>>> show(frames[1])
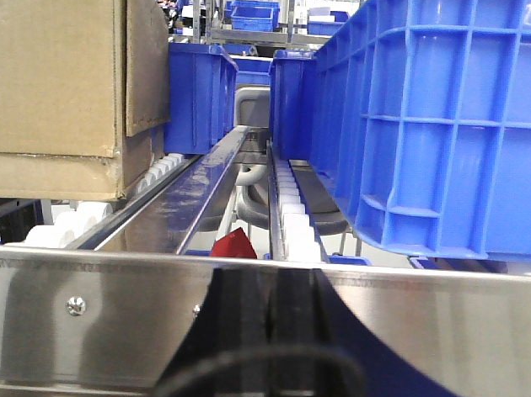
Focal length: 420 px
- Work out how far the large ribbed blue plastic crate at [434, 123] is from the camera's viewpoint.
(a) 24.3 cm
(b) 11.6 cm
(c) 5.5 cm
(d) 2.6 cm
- a
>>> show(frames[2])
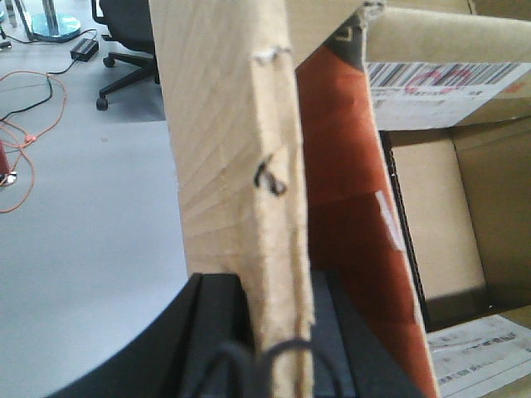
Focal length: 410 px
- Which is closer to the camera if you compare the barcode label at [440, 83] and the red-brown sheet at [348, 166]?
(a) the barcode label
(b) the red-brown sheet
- b
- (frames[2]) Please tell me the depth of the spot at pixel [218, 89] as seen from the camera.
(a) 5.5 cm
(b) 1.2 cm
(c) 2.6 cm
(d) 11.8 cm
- d
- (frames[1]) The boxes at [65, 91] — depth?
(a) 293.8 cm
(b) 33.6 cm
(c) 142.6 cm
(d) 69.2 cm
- b
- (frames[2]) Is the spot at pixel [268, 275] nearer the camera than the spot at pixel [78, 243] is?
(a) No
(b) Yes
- b
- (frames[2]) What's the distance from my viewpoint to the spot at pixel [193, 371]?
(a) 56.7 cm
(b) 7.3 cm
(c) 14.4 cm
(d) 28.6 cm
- b
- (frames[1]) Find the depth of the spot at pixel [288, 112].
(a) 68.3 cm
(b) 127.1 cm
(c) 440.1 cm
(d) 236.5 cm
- a
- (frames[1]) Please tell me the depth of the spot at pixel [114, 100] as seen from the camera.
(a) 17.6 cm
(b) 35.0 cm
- b
